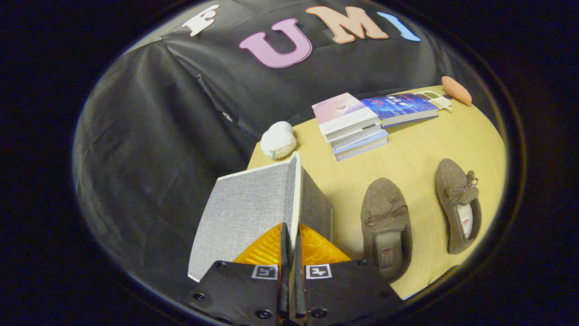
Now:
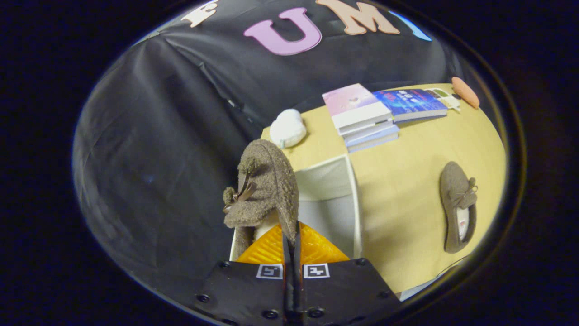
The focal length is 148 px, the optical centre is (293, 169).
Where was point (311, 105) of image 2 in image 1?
[304, 118]
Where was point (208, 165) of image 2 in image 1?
[201, 174]
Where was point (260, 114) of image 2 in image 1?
[254, 128]
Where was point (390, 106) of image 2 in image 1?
[378, 111]
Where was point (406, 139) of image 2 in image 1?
[397, 143]
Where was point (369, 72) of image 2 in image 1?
[359, 81]
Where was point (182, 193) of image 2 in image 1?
[173, 199]
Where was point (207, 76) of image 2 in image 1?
[204, 89]
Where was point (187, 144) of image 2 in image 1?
[182, 152]
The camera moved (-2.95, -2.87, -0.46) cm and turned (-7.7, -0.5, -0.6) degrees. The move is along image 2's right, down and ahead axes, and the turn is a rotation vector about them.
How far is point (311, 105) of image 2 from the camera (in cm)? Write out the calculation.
Match in image 1: (304, 118)
Lens distortion: too large to triangulate
Depth by eye ≈ 73.4 cm
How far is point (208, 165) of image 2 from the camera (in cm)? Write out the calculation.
Match in image 1: (201, 174)
Lens distortion: too large to triangulate
Depth by eye ≈ 50.6 cm
